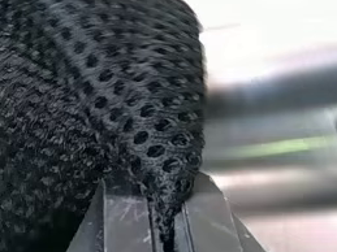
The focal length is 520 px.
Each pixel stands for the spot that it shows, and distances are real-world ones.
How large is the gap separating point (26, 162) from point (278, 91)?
47 mm

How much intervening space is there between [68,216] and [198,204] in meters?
0.022

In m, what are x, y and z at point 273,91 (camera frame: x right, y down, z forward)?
(0.019, -0.006, 0.101)

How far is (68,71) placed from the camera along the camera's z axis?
0.084 m

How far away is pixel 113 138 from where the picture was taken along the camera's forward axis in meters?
0.078

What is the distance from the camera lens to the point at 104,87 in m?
0.081

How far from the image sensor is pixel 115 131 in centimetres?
7.8

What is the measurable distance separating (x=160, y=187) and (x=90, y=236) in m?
0.014

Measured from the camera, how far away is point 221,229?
0.069 meters

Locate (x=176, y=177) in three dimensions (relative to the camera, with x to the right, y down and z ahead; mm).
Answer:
(1, 7, 74)

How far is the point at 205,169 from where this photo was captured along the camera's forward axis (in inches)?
3.70

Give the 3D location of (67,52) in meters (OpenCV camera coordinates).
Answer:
(-0.017, -0.012, 0.084)

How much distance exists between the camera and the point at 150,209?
73 millimetres

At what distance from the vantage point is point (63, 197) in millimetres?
81

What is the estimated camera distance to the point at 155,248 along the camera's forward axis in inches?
2.64

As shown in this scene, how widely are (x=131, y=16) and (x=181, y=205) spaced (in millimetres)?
35
